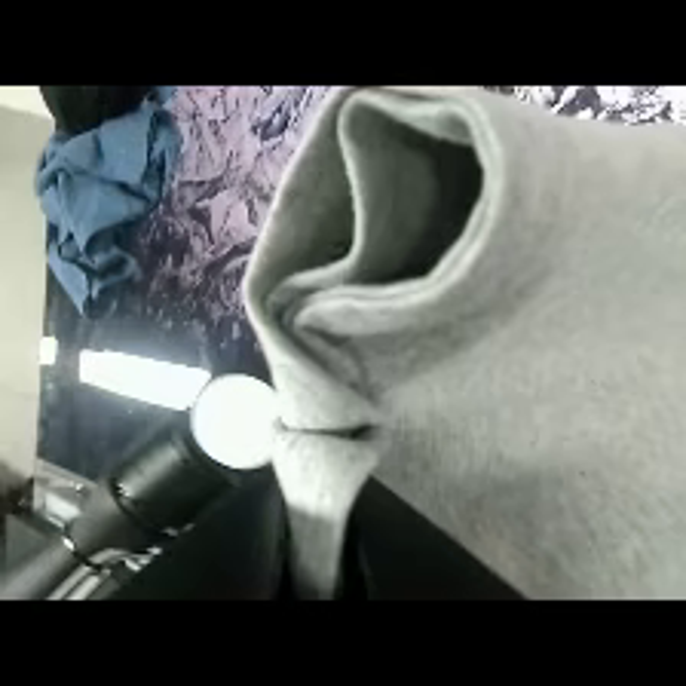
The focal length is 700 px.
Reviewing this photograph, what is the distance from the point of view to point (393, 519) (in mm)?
127

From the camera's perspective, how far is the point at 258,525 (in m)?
0.123

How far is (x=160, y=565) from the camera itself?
108 millimetres

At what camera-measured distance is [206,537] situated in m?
0.119

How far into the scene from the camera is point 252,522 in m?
0.124

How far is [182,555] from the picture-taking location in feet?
0.364

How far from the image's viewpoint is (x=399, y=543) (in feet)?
0.381

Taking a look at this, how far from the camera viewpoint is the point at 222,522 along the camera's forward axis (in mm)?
124

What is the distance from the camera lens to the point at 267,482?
147mm
